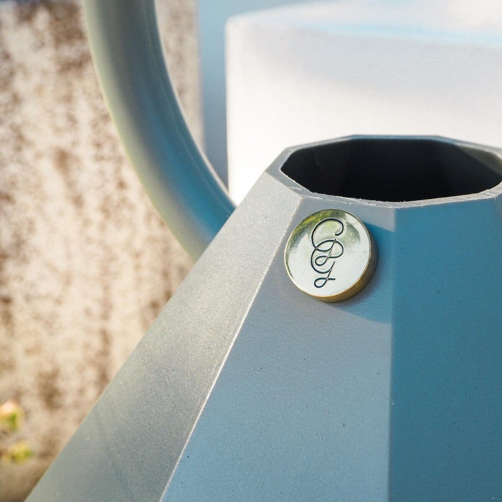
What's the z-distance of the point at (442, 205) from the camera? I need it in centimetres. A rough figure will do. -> 24 centimetres
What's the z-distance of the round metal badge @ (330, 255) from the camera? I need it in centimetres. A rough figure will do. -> 24 centimetres
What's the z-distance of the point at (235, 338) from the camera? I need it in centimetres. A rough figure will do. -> 24 centimetres
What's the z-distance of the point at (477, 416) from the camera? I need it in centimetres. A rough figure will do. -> 23 centimetres
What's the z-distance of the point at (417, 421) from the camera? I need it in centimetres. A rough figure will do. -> 22 centimetres
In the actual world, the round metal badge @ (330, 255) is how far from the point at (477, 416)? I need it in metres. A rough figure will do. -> 0.05 metres
